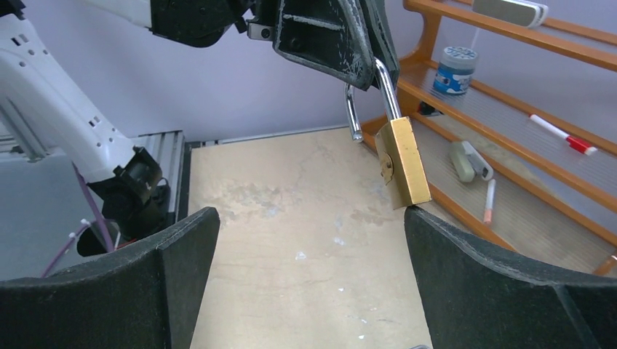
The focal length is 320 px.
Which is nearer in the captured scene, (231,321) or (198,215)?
(198,215)

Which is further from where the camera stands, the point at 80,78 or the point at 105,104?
the point at 105,104

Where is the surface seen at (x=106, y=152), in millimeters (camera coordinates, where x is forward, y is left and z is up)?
(407, 270, 36)

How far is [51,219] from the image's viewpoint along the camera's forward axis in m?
0.550

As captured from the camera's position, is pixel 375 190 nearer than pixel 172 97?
Yes

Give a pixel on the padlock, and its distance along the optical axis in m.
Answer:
[402, 163], 0.137 m

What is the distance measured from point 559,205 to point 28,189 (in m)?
1.000

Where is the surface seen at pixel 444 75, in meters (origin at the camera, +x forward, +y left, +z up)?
(0.578, -0.240, 0.191)

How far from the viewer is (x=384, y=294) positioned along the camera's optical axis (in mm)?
460

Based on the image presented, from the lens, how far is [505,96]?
57.8 centimetres

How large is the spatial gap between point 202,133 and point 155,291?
735mm

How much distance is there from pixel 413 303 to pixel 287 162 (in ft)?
1.230

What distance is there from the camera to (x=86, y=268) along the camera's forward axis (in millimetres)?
77

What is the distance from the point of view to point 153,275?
3.52 inches

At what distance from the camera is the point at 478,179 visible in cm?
63.7

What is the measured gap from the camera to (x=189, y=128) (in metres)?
0.756

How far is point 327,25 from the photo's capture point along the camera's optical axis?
0.559 ft

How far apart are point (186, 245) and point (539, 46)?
50.7 cm
